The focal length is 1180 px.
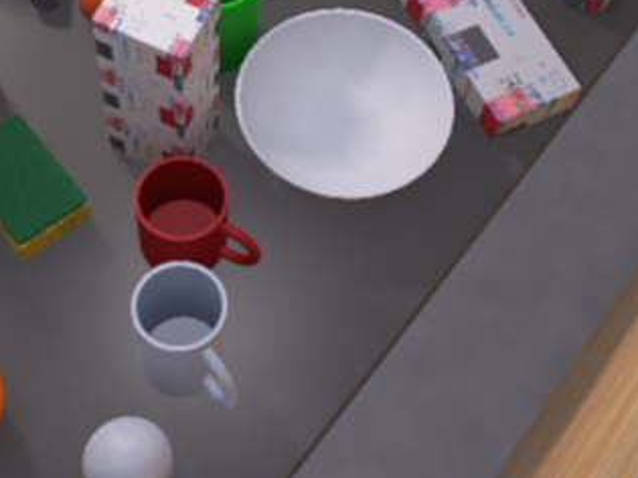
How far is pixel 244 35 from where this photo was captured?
3.448ft

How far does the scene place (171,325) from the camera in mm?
982

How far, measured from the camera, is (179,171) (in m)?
0.979

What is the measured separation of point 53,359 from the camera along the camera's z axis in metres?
0.967

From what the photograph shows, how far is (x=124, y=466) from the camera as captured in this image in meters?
0.871

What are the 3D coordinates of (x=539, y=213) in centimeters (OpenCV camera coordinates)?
(36.5, -4.2, 193.8)

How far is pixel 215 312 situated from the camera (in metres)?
0.939

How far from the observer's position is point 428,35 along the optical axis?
43.85 inches

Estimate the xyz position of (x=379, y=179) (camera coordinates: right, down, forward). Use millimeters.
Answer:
(54, -53, 1041)

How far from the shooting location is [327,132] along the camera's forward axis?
1069mm

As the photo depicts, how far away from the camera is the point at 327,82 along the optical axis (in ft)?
3.575
